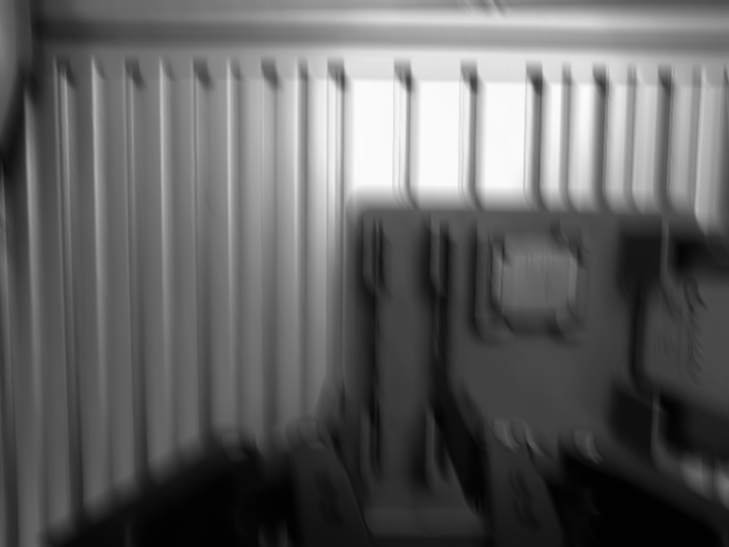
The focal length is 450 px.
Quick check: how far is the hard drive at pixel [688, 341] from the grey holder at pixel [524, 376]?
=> 85 mm
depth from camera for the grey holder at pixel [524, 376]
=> 268 mm
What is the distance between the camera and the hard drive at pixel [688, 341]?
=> 224 mm
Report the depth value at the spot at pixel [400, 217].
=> 264 mm
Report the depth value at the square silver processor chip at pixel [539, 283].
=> 251 mm
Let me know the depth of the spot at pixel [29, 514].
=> 273 mm
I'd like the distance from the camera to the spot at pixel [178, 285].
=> 270 mm
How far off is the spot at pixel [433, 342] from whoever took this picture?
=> 266 mm
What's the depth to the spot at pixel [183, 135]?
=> 266 mm
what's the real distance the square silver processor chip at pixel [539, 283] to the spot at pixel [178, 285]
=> 211 mm
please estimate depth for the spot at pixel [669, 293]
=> 239 mm
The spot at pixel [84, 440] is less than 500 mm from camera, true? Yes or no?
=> yes
